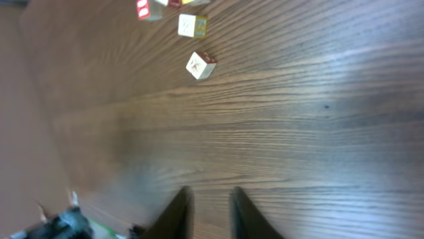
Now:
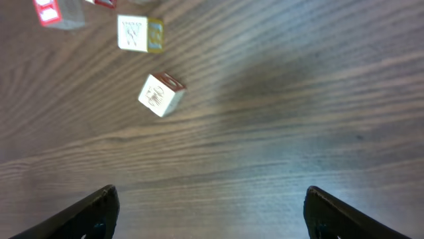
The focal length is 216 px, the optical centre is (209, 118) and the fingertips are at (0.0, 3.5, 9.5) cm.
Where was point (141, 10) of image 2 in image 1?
[195, 10]
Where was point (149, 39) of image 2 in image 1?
[196, 29]
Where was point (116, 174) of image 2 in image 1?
[169, 119]
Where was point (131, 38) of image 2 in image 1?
[185, 29]
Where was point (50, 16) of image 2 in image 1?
[143, 13]
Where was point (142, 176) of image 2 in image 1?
[185, 122]
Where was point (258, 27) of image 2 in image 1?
[264, 24]
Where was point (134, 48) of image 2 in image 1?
[187, 34]
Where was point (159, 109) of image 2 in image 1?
[197, 74]
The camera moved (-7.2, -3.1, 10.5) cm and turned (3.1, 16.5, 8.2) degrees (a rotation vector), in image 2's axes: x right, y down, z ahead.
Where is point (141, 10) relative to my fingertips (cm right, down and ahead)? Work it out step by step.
In image 1: (195, 10)
Lens distortion: small
With the camera's turn undone = (195, 10) rotated by (-3.1, -16.5, -8.2) degrees = (115, 25)
Disparity in x = 115 - 141 = -26 px
Pixels from centre = 115 - 209 = -94 px
Depth = (focal length · move right - pixels from centre · move ahead) / disparity = (216 · (-7.2) - (-94) · 10.5) / (-26) = (-1555.2 - (-987)) / (-26) = -568.2 / (-26) = 21.9 cm
Right of the camera = (x - centre x) · depth / focal length = (141 - 209) · 21.9 / 216 = -6.9 cm
Down from the camera = (y - centre y) · depth / focal length = (10 - 118) · 21.9 / 216 = -10.9 cm
From the fingertips = (right, down, depth) - fingertips = (-6.9, -10.9, 21.9) - (0.0, 3.5, 9.5) = (-6.9, -14.4, 12.4) cm
Between the fingers? no
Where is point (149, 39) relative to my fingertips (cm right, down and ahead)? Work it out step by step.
In image 1: (196, 29)
Lens distortion: small
With the camera's turn undone = (196, 29) rotated by (-3.1, -16.5, -8.2) degrees = (119, 44)
Disparity in x = 119 - 149 = -30 px
Pixels from centre = 119 - 209 = -90 px
Depth = (focal length · move right - pixels from centre · move ahead) / disparity = (216 · (-7.2) - (-90) · 10.5) / (-30) = (-1555.2 - (-945)) / (-30) = -610.2 / (-30) = 20.3 cm
Right of the camera = (x - centre x) · depth / focal length = (149 - 209) · 20.3 / 216 = -5.6 cm
Down from the camera = (y - centre y) · depth / focal length = (39 - 118) · 20.3 / 216 = -7.4 cm
From the fingertips = (right, down, depth) - fingertips = (-5.6, -7.4, 20.3) - (0.0, 3.5, 9.5) = (-5.6, -10.9, 10.8) cm
Between the fingers? no
